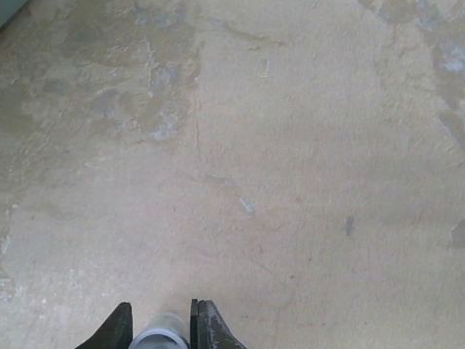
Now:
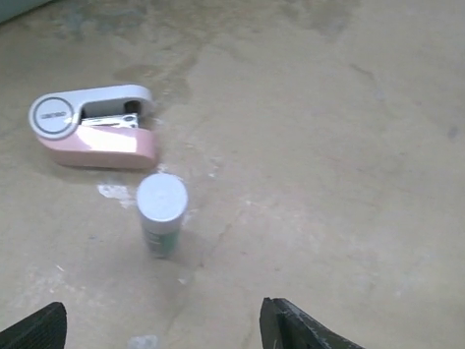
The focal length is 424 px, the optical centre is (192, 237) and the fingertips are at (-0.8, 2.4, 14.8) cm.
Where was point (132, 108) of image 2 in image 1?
out of view
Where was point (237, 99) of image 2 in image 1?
[72, 273]
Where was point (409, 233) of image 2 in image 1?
out of view
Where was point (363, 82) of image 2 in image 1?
[223, 194]
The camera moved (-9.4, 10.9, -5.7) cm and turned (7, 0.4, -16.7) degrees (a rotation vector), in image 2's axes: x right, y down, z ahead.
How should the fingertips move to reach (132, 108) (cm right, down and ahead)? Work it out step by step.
In image 1: out of view, so can't triangulate
Depth ≈ 23.6 cm
Right of the camera = (x - centre x) * depth / focal length = (132 - 192) * 23.6 / 424 = -3.3 cm
Down from the camera = (y - centre y) * depth / focal length = (108 - 237) * 23.6 / 424 = -7.2 cm
From the fingertips = (right, down, depth) - fingertips = (-3.3, -7.2, 23.6) - (-0.8, 2.4, 14.8) = (-2.5, -9.6, 8.8) cm
Would closing now pinch that exact spot? no
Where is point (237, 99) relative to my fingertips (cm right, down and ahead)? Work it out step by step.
In image 1: (72, 273)
Lens distortion: small
Without the rotation = (72, 273) rotated by (-7, -0.4, 16.7) degrees = (54, 288)
Shift in y = 288 - 99 = 189 px
Pixels from centre = 288 - 237 = 51 px
Depth = (focal length * move down - pixels from centre * move ahead) / shift = (424 * 10.9 - 51 * (-5.7)) / 189 = (4621.6 - (-290.7)) / 189 = 4912.3 / 189 = 26.0 cm
Right of the camera = (x - centre x) * depth / focal length = (237 - 192) * 26.0 / 424 = 2.8 cm
Down from the camera = (y - centre y) * depth / focal length = (99 - 237) * 26.0 / 424 = -8.5 cm
From the fingertips = (right, down, depth) - fingertips = (2.8, -8.5, 26.0) - (-0.8, 2.4, 14.8) = (3.6, -10.9, 11.2) cm
Would closing now pinch that exact spot? no
